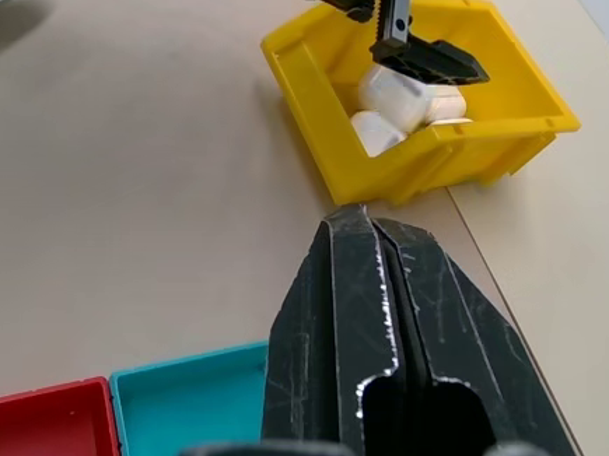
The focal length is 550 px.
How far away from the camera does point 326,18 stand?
0.329m

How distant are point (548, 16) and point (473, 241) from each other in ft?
1.338

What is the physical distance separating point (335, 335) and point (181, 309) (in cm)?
21.0

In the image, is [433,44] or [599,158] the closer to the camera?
[433,44]

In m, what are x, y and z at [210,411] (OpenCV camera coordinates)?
(-0.039, 0.077, 0.238)

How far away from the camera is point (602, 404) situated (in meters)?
0.331

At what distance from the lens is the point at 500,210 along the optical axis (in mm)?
395

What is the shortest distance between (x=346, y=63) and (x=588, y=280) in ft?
0.762

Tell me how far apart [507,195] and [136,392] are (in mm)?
299

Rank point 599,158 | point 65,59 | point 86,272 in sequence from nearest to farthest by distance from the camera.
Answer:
point 86,272 < point 65,59 < point 599,158

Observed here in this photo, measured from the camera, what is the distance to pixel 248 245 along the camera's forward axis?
0.975 feet

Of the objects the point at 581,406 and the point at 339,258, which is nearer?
the point at 339,258

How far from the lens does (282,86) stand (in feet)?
1.088

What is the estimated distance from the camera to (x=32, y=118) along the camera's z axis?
28.5 cm

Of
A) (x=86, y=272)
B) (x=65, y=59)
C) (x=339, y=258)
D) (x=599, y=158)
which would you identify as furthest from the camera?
(x=599, y=158)

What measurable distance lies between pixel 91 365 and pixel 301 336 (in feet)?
0.635

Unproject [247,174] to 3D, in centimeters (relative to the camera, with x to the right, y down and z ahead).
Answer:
(-3.3, -3.2, 32.3)

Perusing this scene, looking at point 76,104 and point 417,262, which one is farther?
point 76,104

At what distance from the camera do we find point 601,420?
32.4 cm

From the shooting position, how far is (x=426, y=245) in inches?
3.09

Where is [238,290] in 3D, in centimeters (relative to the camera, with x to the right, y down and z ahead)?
(-3.2, 3.1, 28.0)

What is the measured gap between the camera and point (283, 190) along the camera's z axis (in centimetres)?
32.7
